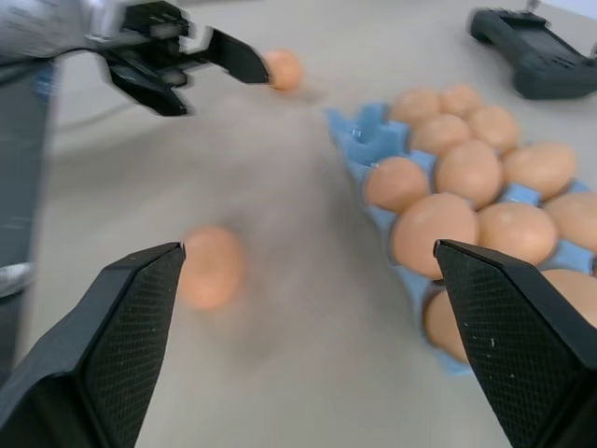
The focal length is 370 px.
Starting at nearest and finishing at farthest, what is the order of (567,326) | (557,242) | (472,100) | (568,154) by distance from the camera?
(567,326) → (557,242) → (568,154) → (472,100)

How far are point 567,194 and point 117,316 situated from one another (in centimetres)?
25.1

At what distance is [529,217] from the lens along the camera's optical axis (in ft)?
0.646

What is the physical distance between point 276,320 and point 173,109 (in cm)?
15.0

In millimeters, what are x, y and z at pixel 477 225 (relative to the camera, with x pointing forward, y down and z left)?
(195, 2, -97)

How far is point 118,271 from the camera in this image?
7.3 cm

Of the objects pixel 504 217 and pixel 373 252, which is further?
pixel 373 252

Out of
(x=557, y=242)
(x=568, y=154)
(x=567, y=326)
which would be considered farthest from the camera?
(x=568, y=154)

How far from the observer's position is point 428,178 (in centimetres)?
24.6

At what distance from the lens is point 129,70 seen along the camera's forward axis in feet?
0.791

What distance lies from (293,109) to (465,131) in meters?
0.172

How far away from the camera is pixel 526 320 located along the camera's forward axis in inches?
2.56

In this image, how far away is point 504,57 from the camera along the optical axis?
462 millimetres

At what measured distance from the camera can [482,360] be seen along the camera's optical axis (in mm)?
79

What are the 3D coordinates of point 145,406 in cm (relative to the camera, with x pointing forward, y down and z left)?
(7.4, 3.7, 3.0)

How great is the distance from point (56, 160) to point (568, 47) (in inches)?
22.05

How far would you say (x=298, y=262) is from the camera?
9.23 inches

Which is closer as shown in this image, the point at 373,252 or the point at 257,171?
the point at 373,252

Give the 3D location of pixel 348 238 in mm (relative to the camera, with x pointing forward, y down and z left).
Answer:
(249, 11, -37)

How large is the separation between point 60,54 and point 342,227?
0.805ft

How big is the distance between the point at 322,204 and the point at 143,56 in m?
0.167

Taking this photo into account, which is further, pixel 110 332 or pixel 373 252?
pixel 373 252

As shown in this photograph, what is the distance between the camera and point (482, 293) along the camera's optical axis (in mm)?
79
